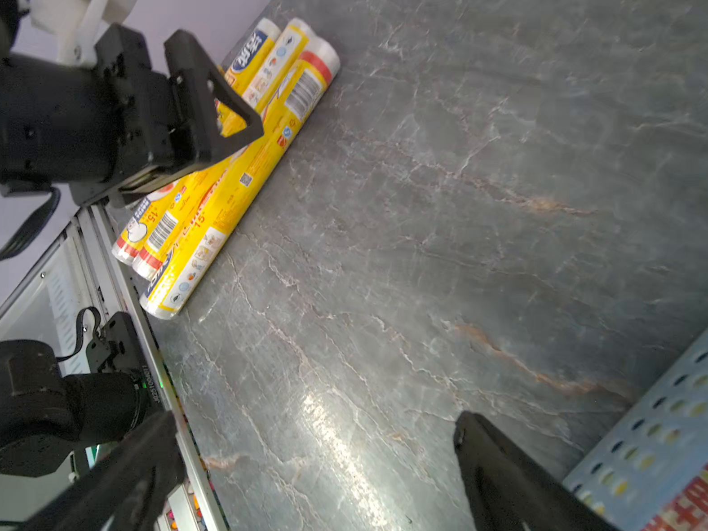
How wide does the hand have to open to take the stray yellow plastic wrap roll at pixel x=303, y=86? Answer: Around 3.6 centimetres, I'd say.
